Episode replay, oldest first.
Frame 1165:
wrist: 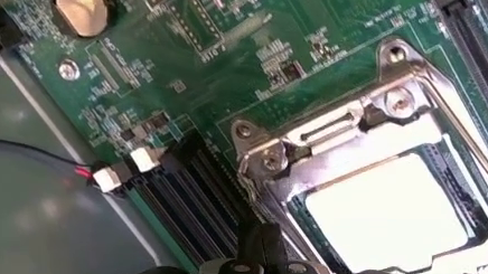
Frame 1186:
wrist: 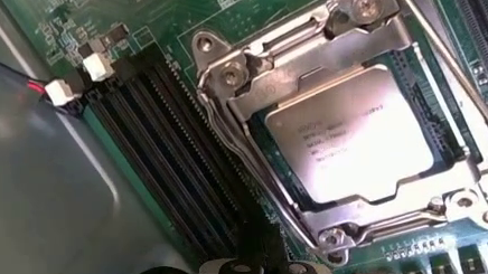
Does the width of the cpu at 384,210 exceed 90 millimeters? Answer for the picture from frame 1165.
No.
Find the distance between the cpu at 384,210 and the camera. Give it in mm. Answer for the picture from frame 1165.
Approximately 146 millimeters.
